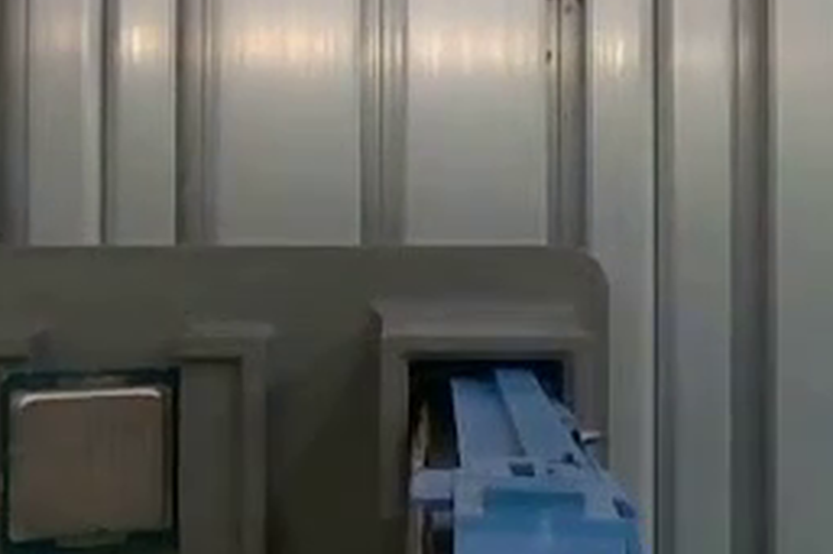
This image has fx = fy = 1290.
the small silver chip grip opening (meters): 0.032
